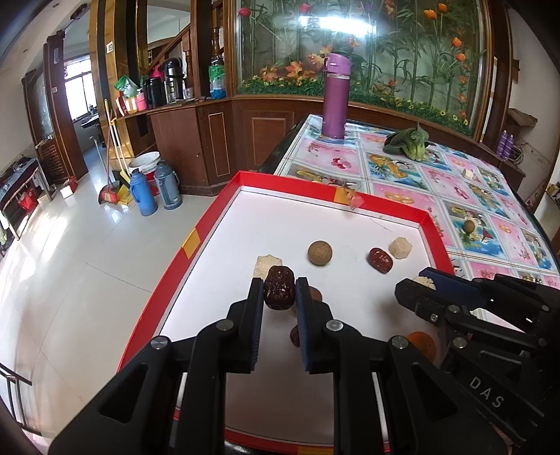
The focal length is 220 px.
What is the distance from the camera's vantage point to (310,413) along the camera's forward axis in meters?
0.105

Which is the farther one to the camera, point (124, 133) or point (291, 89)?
point (124, 133)

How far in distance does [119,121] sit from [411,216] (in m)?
2.034

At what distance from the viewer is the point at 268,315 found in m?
0.160

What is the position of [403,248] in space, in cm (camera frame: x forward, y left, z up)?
(20.4, -13.6, -1.9)

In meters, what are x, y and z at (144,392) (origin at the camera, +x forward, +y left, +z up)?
(0.041, 0.039, -0.048)

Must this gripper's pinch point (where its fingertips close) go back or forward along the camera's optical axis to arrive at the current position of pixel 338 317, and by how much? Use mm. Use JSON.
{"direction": "forward", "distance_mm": 29}

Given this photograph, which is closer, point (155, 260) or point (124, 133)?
point (155, 260)

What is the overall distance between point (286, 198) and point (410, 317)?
0.200m

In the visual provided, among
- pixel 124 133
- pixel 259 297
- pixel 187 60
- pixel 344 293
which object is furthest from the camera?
pixel 124 133

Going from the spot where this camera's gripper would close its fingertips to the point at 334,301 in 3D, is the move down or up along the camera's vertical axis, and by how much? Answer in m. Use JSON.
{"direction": "down", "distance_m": 0.025}

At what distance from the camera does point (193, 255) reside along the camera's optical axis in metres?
0.186

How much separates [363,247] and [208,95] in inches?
58.66

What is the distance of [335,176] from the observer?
349mm

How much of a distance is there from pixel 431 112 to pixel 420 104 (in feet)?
0.315

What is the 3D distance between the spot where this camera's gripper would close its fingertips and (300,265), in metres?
0.071

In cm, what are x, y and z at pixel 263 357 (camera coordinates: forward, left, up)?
(13.5, 1.1, -9.1)

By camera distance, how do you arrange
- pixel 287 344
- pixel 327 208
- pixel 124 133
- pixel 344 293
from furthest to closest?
pixel 124 133 → pixel 327 208 → pixel 344 293 → pixel 287 344

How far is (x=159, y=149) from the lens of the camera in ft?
4.557

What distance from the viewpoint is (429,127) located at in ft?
3.353

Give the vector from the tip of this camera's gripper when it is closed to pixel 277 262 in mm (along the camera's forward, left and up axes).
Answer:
(44, 0, 9)

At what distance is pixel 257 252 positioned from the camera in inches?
8.16

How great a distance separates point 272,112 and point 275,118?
0.157 ft

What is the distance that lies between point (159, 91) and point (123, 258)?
1183mm

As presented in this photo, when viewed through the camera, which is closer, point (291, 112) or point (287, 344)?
point (287, 344)

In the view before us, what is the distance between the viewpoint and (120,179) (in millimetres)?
1640

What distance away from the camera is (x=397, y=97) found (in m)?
1.038
